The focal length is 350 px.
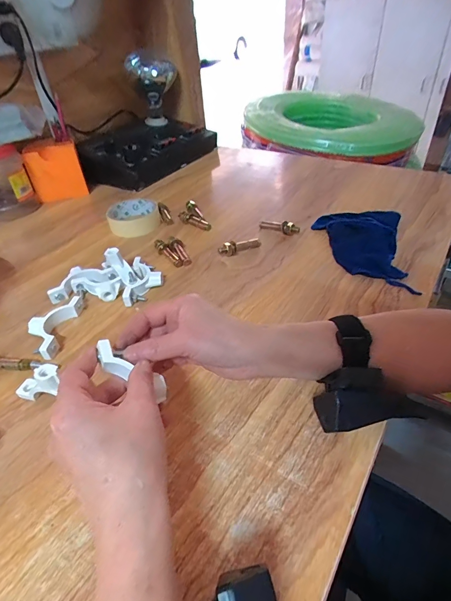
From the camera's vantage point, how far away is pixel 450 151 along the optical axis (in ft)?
2.359

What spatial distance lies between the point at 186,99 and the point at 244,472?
0.905m

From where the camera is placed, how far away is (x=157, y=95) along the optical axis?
88.7cm

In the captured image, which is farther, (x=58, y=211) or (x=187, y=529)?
(x=58, y=211)

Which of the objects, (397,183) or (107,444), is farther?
(397,183)

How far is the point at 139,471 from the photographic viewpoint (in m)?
0.193

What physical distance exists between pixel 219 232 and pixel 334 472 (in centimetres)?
40.6

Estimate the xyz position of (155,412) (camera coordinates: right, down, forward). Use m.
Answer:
(-0.045, 0.071, 0.223)

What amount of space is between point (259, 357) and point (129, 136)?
0.855 metres

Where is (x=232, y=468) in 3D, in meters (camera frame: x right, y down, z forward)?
(0.006, 0.132, 0.276)

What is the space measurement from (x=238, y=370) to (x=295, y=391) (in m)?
0.070

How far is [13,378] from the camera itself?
35.8 cm

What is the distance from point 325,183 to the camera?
2.512 ft

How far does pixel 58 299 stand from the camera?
0.451m

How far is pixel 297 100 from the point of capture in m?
1.272

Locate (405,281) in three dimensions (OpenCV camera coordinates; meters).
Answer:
(0.225, -0.024, 0.437)

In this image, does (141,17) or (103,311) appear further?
(141,17)

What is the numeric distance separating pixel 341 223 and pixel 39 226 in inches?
21.75

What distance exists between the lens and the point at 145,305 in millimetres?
441

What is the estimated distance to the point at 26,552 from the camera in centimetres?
24.0

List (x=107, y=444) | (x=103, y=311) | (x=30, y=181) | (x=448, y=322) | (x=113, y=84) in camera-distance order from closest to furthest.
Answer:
1. (x=107, y=444)
2. (x=448, y=322)
3. (x=103, y=311)
4. (x=30, y=181)
5. (x=113, y=84)

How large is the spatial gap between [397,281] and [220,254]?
0.782 ft

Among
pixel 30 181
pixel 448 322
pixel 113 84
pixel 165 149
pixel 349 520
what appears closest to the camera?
pixel 349 520
